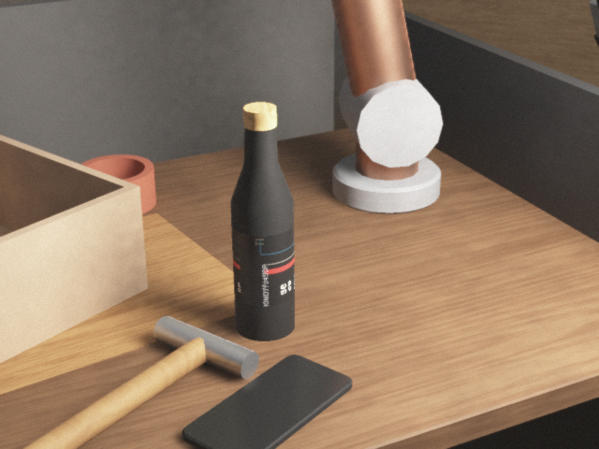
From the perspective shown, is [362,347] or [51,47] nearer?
[362,347]

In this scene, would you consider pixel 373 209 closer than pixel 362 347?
No

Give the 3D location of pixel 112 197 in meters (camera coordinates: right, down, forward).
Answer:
(-0.187, -0.027, 1.003)

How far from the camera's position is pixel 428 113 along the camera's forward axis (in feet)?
3.96

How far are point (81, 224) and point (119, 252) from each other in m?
0.06

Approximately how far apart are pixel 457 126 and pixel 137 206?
540 mm

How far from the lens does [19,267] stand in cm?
93.6

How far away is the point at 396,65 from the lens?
119.4 cm

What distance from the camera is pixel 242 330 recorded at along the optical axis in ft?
3.24

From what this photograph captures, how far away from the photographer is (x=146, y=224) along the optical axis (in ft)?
4.01

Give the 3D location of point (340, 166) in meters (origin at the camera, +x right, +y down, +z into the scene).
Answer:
(0.053, -0.075, 1.297)

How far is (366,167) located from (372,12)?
0.662 ft

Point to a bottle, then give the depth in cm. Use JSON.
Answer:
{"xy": [262, 234], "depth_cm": 93.2}

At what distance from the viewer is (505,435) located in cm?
143.4

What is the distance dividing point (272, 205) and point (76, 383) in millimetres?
244

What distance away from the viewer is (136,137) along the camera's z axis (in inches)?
63.73

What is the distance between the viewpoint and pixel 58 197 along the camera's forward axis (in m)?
1.11

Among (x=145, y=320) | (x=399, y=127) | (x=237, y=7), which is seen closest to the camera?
(x=145, y=320)
